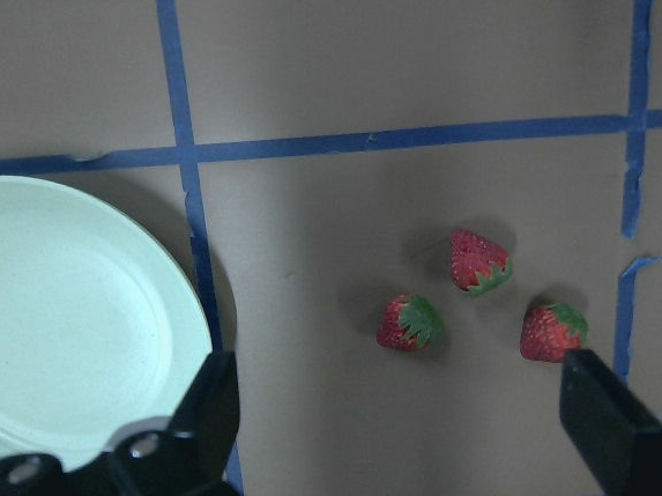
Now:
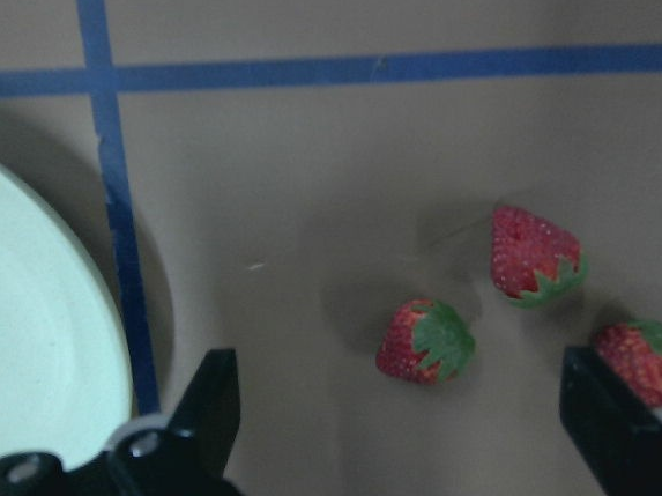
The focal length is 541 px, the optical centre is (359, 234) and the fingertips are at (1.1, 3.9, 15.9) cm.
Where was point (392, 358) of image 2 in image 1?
[387, 334]
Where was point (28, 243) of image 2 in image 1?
[137, 265]
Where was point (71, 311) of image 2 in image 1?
[167, 312]
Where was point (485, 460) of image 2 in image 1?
[456, 408]
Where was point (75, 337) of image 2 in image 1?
[170, 329]
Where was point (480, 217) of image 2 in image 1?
[443, 237]
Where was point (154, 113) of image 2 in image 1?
[222, 175]
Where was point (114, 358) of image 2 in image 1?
[201, 342]
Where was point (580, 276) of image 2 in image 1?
[506, 275]
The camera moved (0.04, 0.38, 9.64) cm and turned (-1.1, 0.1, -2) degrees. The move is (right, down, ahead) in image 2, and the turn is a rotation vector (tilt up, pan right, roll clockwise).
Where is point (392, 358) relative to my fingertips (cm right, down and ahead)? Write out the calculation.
Same point in image 1: (387, 334)
Lens distortion: small
With the camera's turn undone = (387, 334) rotated by (1.1, -0.1, 2) degrees = (383, 324)
Disparity in y = 324 - 358 = -34 px
Pixels from centre = 324 - 234 = 90 px
Depth = (focal length * move down - pixels from centre * move ahead) / disparity = (541 * 0.38 - 90 * 9.64) / (-34) = (205.58 - 867.6) / (-34) = -662.02 / (-34) = 19.5 cm
Right of the camera = (x - centre x) * depth / focal length = (392 - 359) * 19.5 / 541 = 1.2 cm
Down from the camera = (y - centre y) * depth / focal length = (358 - 234) * 19.5 / 541 = 4.5 cm
Offset = (right, down, depth) - fingertips = (1.2, 4.5, 19.5) - (1.1, 3.9, 15.9) = (0.1, 0.6, 3.6) cm
If I closed now, would that point be between the fingertips? no
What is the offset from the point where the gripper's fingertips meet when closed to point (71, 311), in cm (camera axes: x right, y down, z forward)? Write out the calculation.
Same point in image 1: (167, 312)
Lens distortion: small
With the camera's turn undone = (167, 312) rotated by (1.1, -0.1, 2) degrees = (164, 295)
Disparity in x = 164 - 71 = 93 px
Pixels from centre = 164 - 359 = -195 px
Depth = (focal length * move right - pixels from centre * move ahead) / disparity = (541 * 0.04 - (-195) * 9.64) / 93 = (21.64 - (-1879.8)) / 93 = 1901.44 / 93 = 20.4 cm
Right of the camera = (x - centre x) * depth / focal length = (71 - 359) * 20.4 / 541 = -10.9 cm
Down from the camera = (y - centre y) * depth / focal length = (311 - 234) * 20.4 / 541 = 2.9 cm
Offset = (right, down, depth) - fingertips = (-10.9, 2.9, 20.4) - (1.1, 3.9, 15.9) = (-12.0, -1.0, 4.5) cm
If I closed now, would that point be between the fingertips? no
